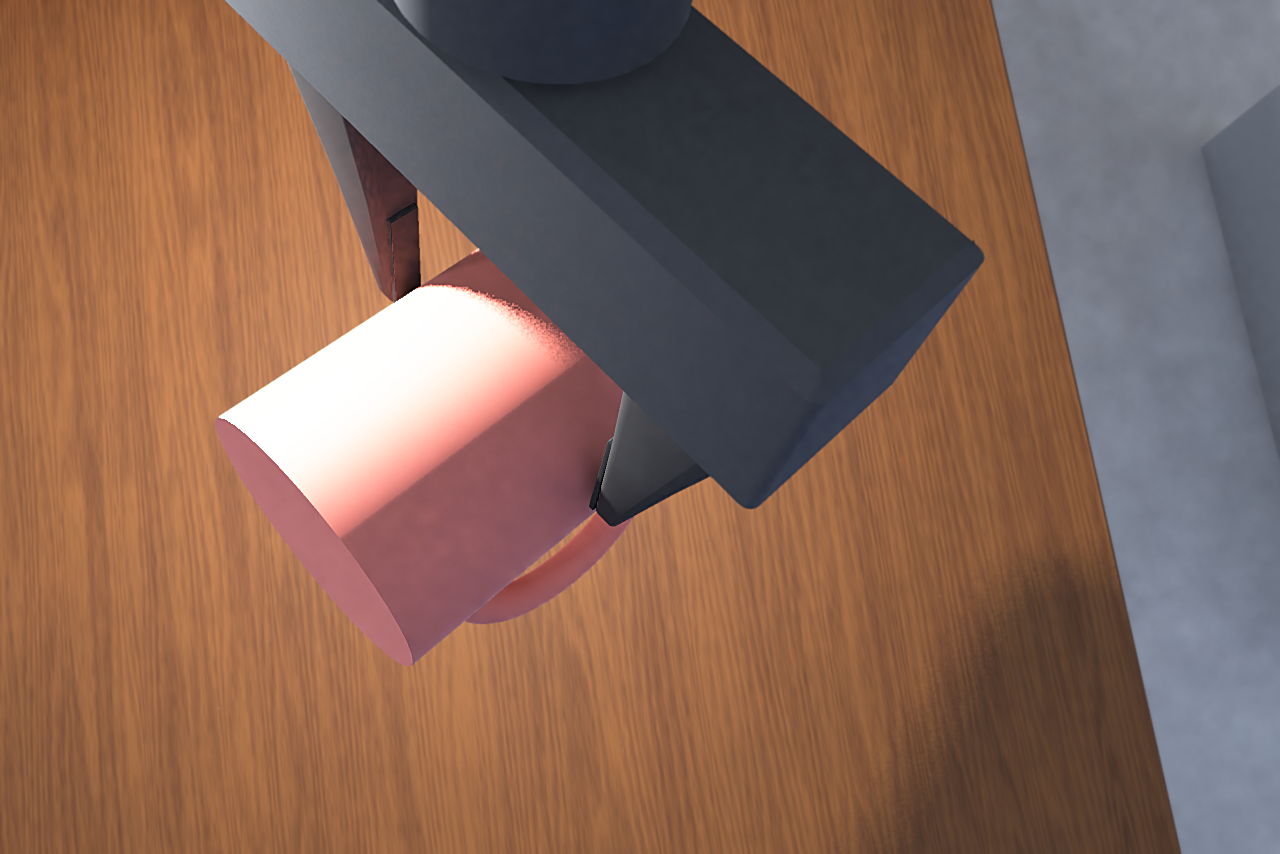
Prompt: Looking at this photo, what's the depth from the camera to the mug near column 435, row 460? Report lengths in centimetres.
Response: 22.0

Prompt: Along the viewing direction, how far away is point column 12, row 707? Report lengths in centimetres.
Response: 51.0

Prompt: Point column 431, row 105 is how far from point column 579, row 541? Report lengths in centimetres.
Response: 17.5

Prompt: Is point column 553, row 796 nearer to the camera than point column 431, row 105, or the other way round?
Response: point column 431, row 105

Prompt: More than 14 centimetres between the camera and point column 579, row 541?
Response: Yes.

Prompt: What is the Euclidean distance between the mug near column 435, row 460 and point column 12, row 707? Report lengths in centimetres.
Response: 40.8

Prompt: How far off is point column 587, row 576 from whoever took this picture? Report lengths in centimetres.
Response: 52.2

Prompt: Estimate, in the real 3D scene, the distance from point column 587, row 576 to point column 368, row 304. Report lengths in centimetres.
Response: 17.8

